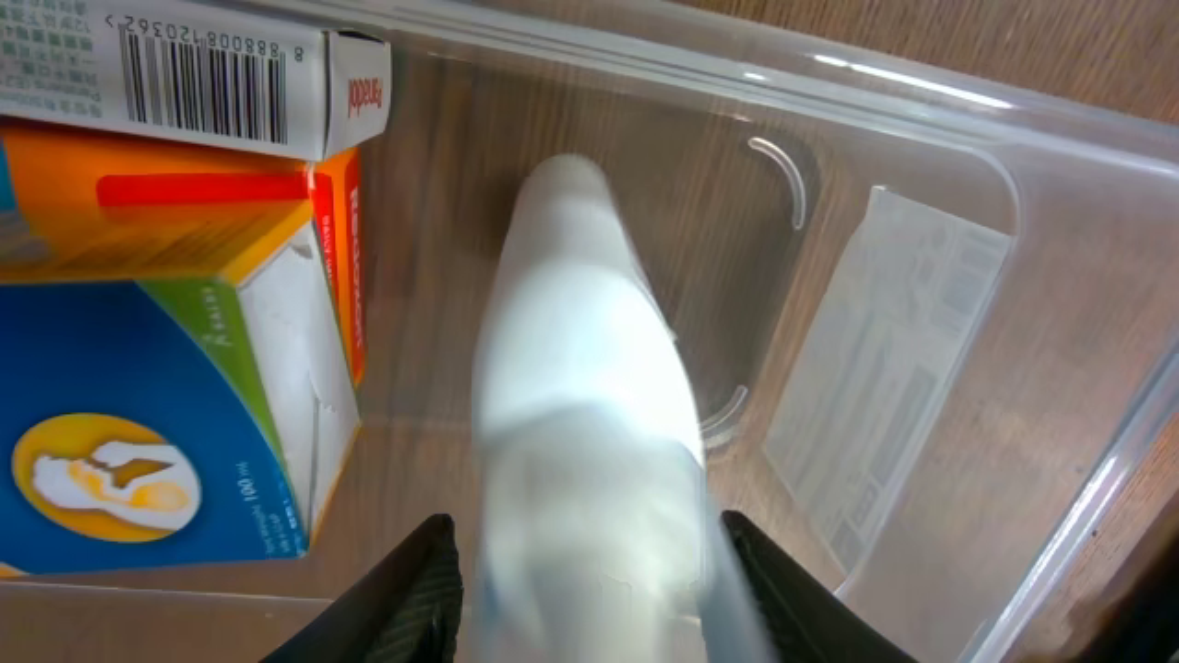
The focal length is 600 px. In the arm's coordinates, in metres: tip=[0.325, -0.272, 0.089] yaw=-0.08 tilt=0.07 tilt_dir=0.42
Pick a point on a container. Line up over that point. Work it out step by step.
Container: pixel (770, 137)
Spot straight below the gripper: (568, 312)
Offset right in the image ≈ 0.057 m
Offset up in the image ≈ 0.053 m
Image right, in the arm's axes = (cos(yaw), sin(yaw)) = (cos(-0.08), sin(-0.08)) = (0.997, -0.080)
Image up, in the arm's axes = (-sin(yaw), cos(yaw)) = (0.080, 0.997)
Move = offset right · image right + offset up · image up = 0.057 · (0.997, -0.080) + 0.053 · (0.080, 0.997) = (0.061, 0.048) m
New position = tip + move = (0.325, -0.272) + (0.061, 0.048) = (0.386, -0.224) m
Length of the move = √(0.061² + 0.048²) = 0.078 m
Lined up before moving (within 0.02 m)? 0.078 ≥ 0.02, so no
